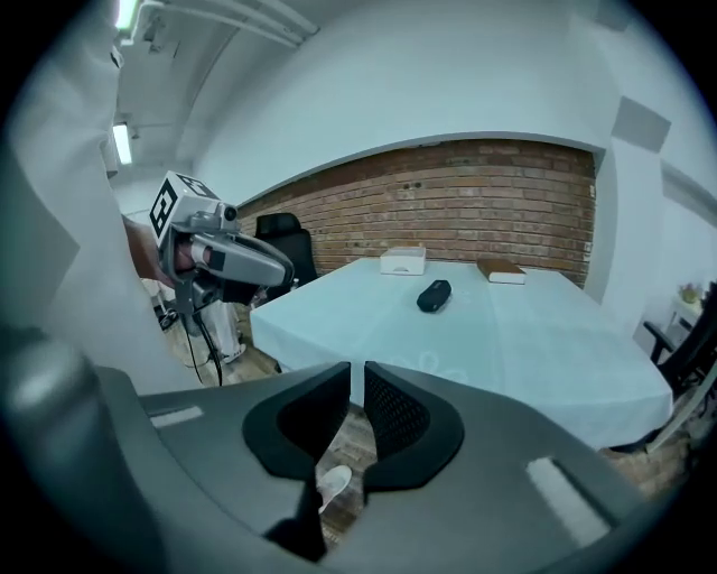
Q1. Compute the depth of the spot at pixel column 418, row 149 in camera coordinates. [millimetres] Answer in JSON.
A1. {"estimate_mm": 795}

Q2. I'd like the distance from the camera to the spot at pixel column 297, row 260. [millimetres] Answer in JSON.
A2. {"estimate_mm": 1246}

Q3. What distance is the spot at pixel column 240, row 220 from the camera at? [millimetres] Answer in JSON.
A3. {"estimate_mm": 2029}

